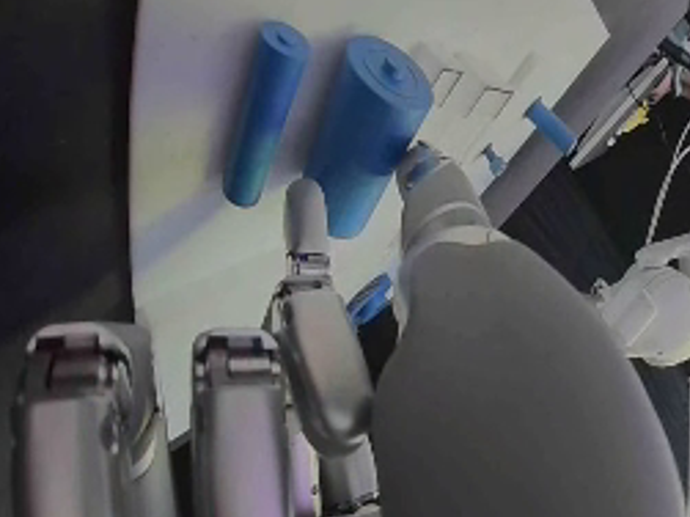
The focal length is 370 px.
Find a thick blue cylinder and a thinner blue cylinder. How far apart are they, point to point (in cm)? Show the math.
Thick blue cylinder: pixel (364, 127), depth ≈ 11.0 cm
Thinner blue cylinder: pixel (265, 108), depth ≈ 9.2 cm
Gap in the image plane ≈ 2.6 cm
Depth gap = 11.0 - 9.2 = 1.8 cm
Total distance = sqrt(gap in the image plane^2 + depth gap^2) = sqrt(2.6^2 + 1.8^2) = 3.2 cm
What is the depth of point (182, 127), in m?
0.093
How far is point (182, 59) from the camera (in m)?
0.078
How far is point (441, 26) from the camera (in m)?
0.134
